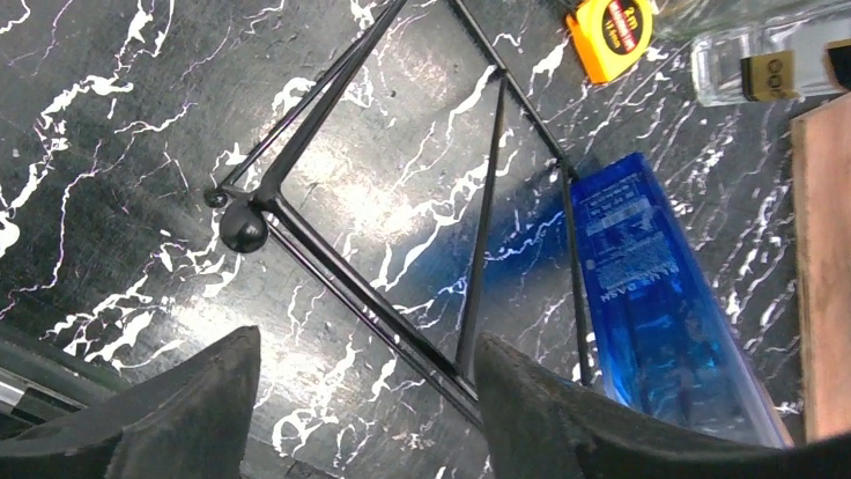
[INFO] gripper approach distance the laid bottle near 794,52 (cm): 25.8
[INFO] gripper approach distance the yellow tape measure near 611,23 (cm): 28.5
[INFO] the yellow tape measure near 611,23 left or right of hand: right
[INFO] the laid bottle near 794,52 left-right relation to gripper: right
